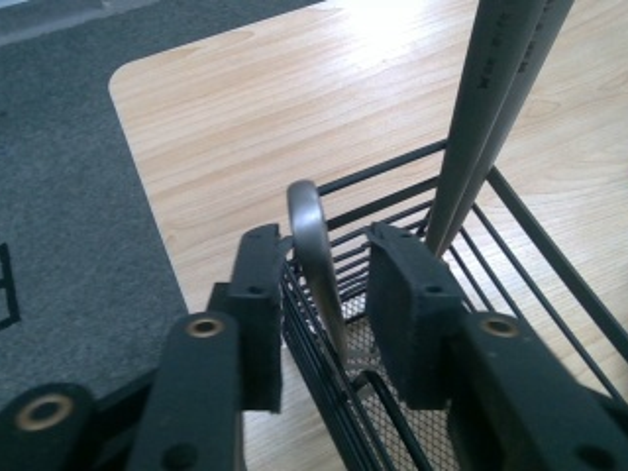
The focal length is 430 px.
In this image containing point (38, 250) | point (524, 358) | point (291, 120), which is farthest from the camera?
point (38, 250)

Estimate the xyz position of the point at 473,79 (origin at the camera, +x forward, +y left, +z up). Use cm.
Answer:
(11.0, -4.0, 3.9)

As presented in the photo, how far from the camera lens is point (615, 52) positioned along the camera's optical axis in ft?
1.23

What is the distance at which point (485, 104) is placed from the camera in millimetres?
114

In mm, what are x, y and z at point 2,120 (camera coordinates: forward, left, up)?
(1043, 811, 300)

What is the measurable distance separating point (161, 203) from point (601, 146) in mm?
322

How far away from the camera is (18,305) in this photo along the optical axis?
2.778 ft

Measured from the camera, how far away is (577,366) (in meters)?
0.26

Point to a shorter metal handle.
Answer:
(311, 226)

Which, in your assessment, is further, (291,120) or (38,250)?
(38,250)

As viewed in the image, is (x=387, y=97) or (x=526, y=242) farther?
(x=387, y=97)

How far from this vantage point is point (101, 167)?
99.7cm

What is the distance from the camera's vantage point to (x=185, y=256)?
0.27 metres

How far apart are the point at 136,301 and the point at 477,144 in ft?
2.85

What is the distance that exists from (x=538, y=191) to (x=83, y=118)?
109.8 cm

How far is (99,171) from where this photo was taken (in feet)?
3.26

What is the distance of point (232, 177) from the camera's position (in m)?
0.30

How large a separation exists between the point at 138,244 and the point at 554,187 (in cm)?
82.9
